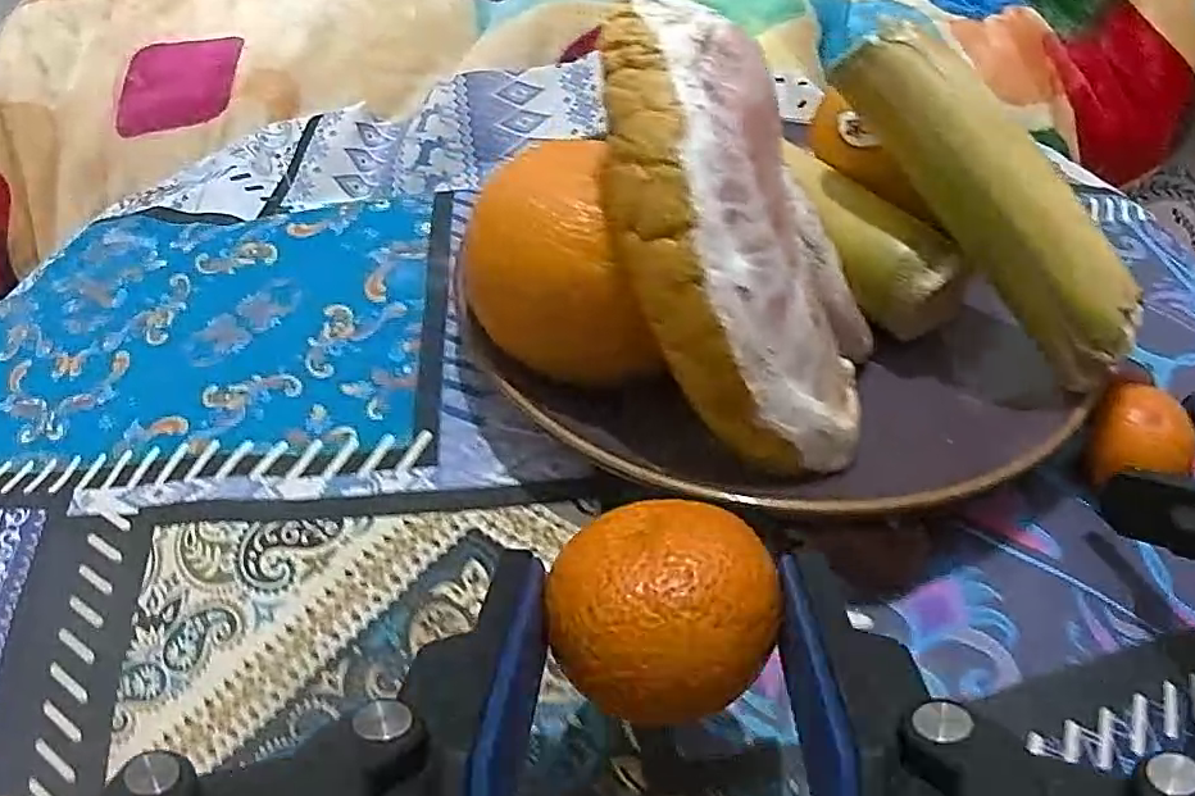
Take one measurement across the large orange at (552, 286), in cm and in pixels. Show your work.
Actual span ≈ 5.8 cm
Opposite edges: (517, 154), (579, 384)
Span in pixels = √((579 - 517)² + (384 - 154)²) = 238 px
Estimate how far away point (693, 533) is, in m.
0.12
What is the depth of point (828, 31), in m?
0.54
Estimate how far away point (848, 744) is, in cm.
7.4
